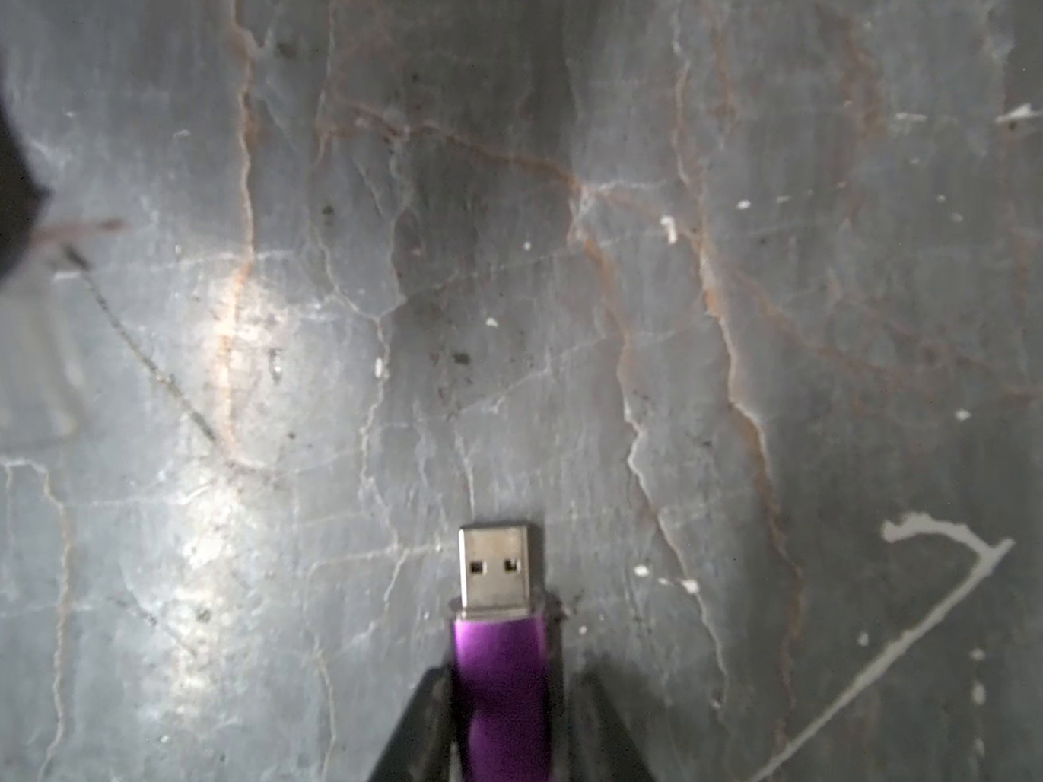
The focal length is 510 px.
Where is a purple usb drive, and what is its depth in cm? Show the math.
Position in the image: (504, 704)
Opposite edges: (455, 668), (549, 666)
Size in the image = sqrt((549 - 455)**2 + (668 - 666)**2) = 94 px
True size ~ 1.7 cm
Distance from the camera = focal length * true size / size in the image = 510 * 1.7 / 94 = 9.2 cm
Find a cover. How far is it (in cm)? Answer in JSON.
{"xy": [37, 341], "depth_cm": 9.3}
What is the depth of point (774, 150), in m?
0.095
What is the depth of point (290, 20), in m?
0.092
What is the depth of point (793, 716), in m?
0.099
